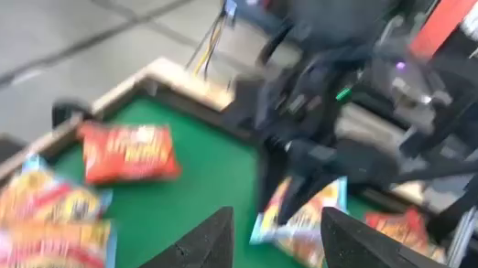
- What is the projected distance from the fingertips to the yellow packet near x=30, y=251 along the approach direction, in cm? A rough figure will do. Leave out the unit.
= 15
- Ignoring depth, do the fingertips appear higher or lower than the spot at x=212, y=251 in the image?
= higher
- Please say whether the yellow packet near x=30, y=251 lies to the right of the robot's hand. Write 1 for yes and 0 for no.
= 0
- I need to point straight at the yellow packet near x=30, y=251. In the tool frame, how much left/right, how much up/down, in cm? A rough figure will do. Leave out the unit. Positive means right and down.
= -23, 13
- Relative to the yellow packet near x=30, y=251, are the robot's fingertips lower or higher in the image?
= higher
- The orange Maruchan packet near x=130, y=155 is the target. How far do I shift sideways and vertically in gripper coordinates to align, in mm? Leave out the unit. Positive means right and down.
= -203, 86
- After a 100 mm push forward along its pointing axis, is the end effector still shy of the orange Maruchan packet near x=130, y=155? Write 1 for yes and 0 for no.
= 1
